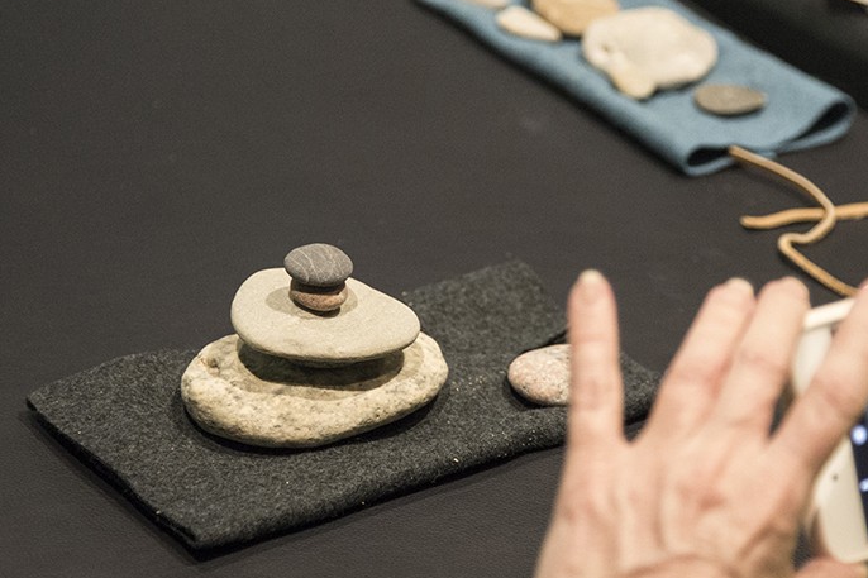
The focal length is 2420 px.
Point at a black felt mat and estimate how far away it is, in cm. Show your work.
Pixel: (328, 474)
Edges: (100, 469), (639, 366)
Size in pixels = √((639 − 100)² + (469 − 366)²) = 549 px
Physical size ≈ 23.2 cm
Distance from the camera = focal length × physical size / size in pixels = 2420 × 23.2 / 549 = 102.3 cm
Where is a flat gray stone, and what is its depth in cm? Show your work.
Pixel: (305, 393)
Edges: (182, 400), (444, 381)
Size in pixels = √((444 − 182)² + (400 − 381)²) = 263 px
Physical size ≈ 11.0 cm
Distance from the camera = focal length × physical size / size in pixels = 2420 × 11.0 / 263 = 101.2 cm
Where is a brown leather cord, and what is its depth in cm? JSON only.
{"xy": [863, 211], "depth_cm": 122.9}
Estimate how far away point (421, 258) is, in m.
1.171
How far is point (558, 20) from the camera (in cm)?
137.7
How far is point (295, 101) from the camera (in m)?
1.309
